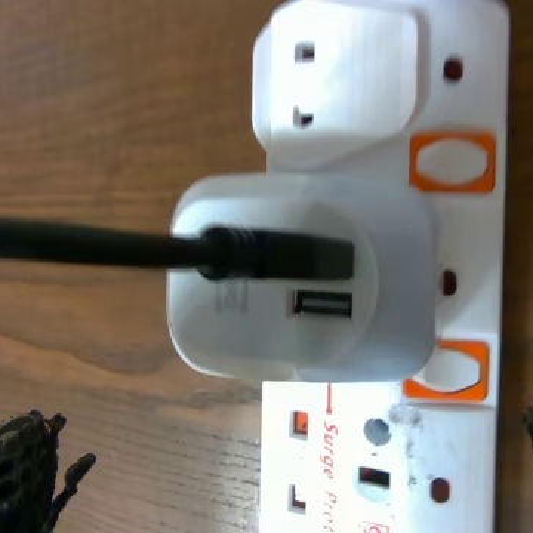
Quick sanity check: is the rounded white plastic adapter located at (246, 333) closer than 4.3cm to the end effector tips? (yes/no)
yes
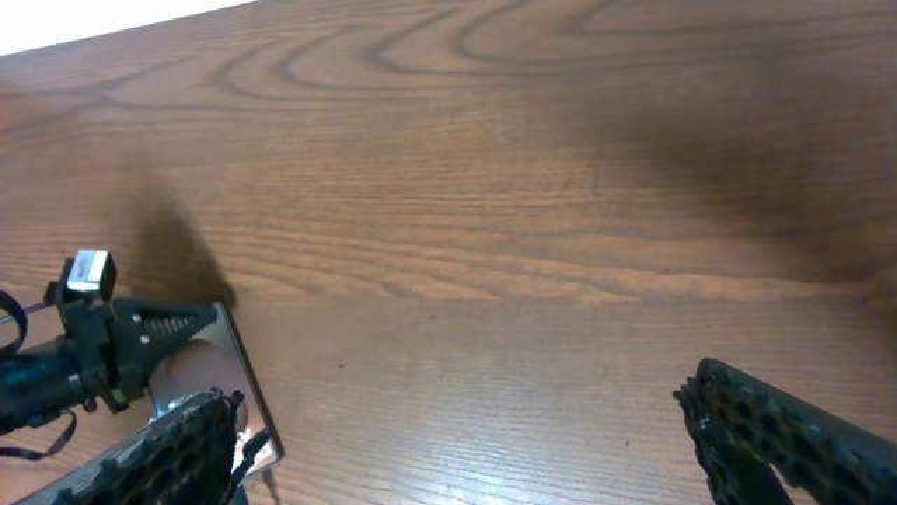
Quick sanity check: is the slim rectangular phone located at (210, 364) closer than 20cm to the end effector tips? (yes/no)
no
